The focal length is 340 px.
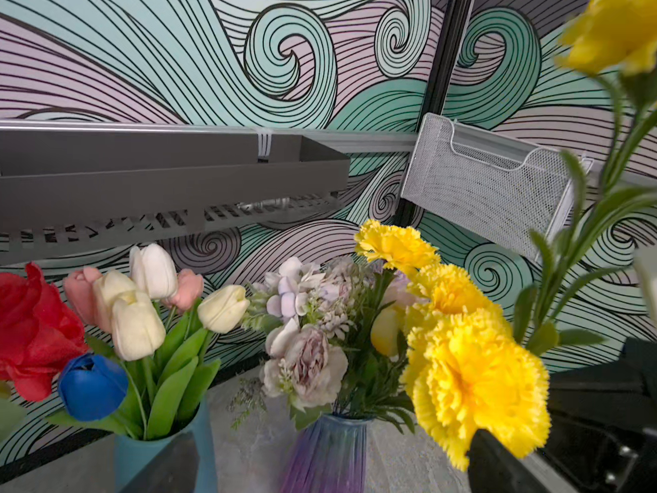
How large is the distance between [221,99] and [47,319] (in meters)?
0.327

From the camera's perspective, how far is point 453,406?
16.2 centimetres

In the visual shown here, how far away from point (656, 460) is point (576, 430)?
0.030 m

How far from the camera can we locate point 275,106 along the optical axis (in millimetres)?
489

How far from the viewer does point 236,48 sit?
1.391 ft

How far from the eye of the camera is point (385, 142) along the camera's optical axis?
0.619 m

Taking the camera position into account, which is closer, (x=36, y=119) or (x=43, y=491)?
(x=36, y=119)

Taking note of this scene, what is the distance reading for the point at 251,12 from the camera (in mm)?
415

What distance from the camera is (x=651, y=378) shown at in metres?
0.174

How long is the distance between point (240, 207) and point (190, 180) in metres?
0.060

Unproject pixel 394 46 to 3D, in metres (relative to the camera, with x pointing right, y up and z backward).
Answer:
(0.112, 0.317, -0.574)

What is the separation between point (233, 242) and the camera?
0.553 meters

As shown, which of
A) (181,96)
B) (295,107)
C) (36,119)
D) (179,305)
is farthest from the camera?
(295,107)

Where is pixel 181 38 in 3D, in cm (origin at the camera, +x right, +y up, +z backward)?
(-16.6, 21.9, -38.4)

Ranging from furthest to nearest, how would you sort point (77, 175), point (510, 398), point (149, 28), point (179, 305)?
1. point (149, 28)
2. point (179, 305)
3. point (77, 175)
4. point (510, 398)

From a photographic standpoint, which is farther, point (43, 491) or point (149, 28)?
point (43, 491)

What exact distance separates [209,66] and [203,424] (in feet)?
1.226

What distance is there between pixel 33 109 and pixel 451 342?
1.387 feet

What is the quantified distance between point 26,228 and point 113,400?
0.418 feet

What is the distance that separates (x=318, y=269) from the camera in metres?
0.317

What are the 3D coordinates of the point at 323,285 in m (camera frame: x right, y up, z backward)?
(-0.005, -0.034, -0.303)

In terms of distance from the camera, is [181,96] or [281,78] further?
[281,78]

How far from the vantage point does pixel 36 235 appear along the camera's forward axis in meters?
0.238
